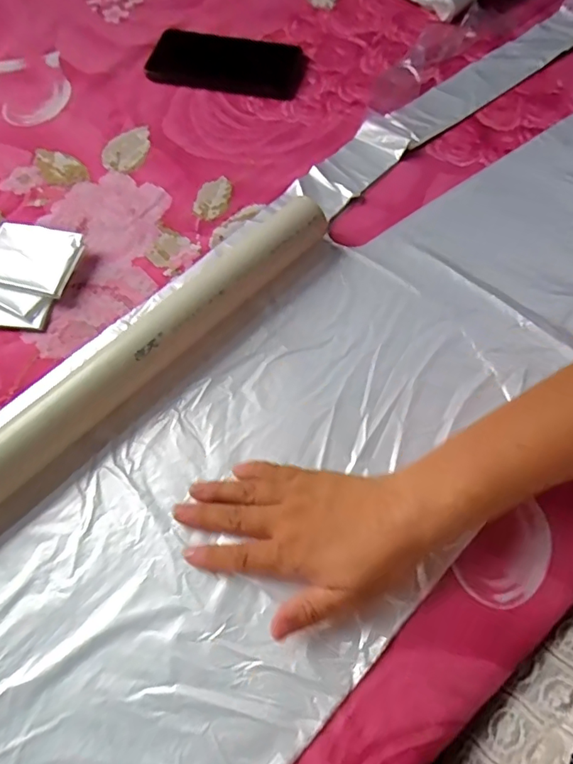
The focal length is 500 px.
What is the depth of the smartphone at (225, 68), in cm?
54.4
